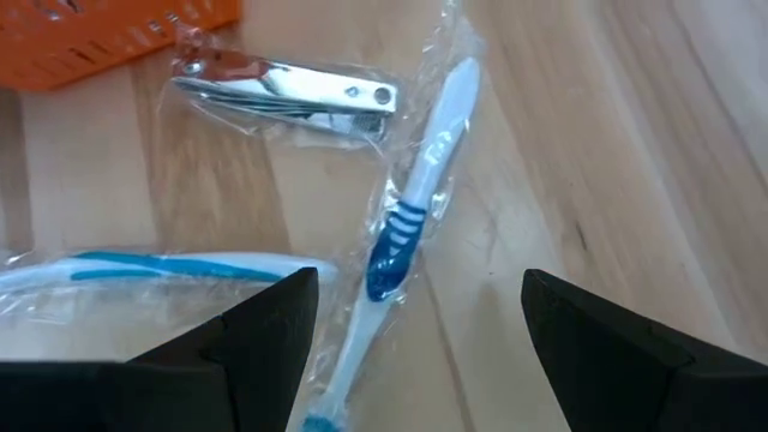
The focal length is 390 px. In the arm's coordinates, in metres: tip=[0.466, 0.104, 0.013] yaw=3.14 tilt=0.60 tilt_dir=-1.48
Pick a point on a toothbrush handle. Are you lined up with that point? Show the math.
Toothbrush handle: at (369, 313)
Spot straight below the gripper: (419, 287)
Offset right in the image ≈ -0.016 m
Offset up in the image ≈ -0.009 m
Image right, in the arm's axes = (cos(yaw), sin(yaw)) = (cos(3.14), sin(3.14)) = (-1.000, 0.002)
Image up, in the arm's axes = (-sin(yaw), cos(yaw)) = (-0.002, -1.000)
Move = offset right × image right + offset up × image up = -0.016 × (-1.000, 0.002) + (-0.009) × (-0.002, -1.000) = (0.016, 0.009) m
Target = tip + move = (0.466, 0.104) + (0.016, 0.009) = (0.482, 0.113) m
Length of the move = √(0.016² + 0.009²) = 0.018 m
Lined up (within 0.02 m)? 0.018 < 0.02, so yes
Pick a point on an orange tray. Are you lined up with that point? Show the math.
Orange tray: at (67, 37)
Spot straight below the gripper: (419, 287)
Offset right in the image ≈ -0.114 m
Offset up in the image ≈ 0.078 m
Image right, in the arm's axes = (cos(yaw), sin(yaw)) = (cos(3.14), sin(3.14)) = (-1.000, 0.002)
Image up, in the arm's axes = (-sin(yaw), cos(yaw)) = (-0.002, -1.000)
Move = offset right × image right + offset up × image up = -0.114 × (-1.000, 0.002) + 0.078 × (-0.002, -1.000) = (0.114, -0.078) m
Target = tip + move = (0.466, 0.104) + (0.114, -0.078) = (0.580, 0.026) m
Length of the move = √(0.114² + (-0.078)²) = 0.138 m
Lined up (within 0.02 m)? 0.138 ≥ 0.02, so no
